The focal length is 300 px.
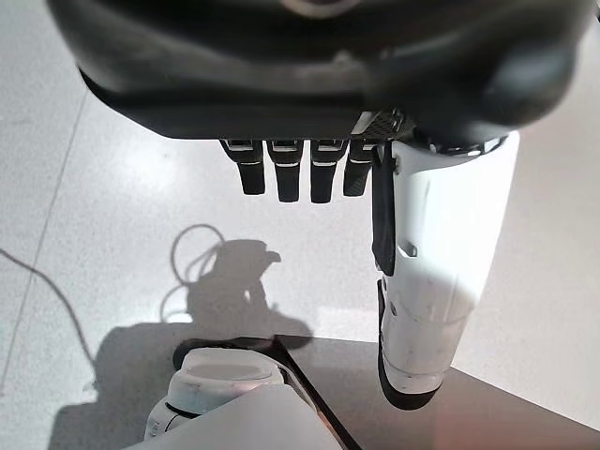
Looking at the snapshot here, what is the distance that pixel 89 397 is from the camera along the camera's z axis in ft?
1.447

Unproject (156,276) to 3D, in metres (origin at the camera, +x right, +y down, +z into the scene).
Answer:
(-0.256, 0.091, 0.515)

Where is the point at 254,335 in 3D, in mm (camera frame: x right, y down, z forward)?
(-93, 198, 533)

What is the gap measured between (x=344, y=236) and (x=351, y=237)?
0.050 feet

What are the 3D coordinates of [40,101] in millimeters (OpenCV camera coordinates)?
(-483, -218, 548)

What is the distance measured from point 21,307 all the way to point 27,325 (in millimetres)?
29

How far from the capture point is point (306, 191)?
655 millimetres

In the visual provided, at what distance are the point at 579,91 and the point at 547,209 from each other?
2.030 ft

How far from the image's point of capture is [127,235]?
52.1 cm

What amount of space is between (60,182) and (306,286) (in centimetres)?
46.5

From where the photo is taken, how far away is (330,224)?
64.7 centimetres

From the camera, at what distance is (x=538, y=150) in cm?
92.9

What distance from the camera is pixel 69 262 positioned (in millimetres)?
486

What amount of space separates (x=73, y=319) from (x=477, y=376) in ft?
2.475

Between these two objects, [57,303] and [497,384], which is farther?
[497,384]

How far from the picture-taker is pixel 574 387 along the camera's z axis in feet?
2.302

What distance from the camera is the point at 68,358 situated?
17.64 inches

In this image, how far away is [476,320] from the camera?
678 mm

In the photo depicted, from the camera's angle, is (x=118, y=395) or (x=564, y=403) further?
(x=564, y=403)

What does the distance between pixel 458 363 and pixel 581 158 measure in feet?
2.769

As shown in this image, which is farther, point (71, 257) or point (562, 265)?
point (562, 265)
